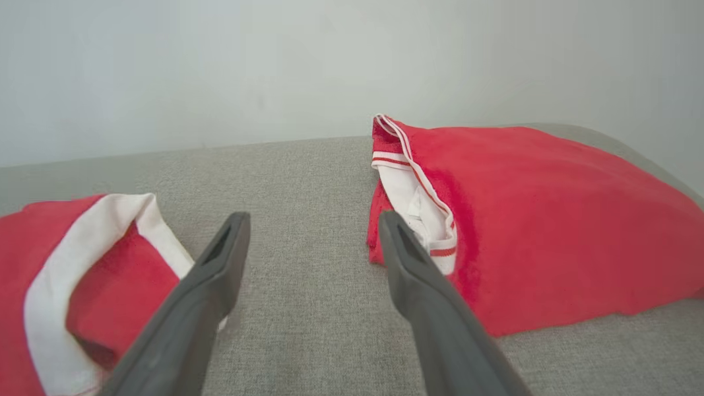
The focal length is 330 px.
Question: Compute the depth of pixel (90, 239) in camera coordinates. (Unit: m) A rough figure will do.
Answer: Somewhere near 0.14 m.

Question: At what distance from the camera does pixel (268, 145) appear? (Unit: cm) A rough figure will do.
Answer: That's 37 cm.

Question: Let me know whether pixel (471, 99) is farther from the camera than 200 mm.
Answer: Yes

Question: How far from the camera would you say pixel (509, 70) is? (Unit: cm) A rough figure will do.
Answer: I'd say 48 cm.

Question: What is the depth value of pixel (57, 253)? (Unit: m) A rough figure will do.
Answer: I'd estimate 0.13 m.

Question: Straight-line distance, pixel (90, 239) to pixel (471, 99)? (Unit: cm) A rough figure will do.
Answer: roughly 50 cm

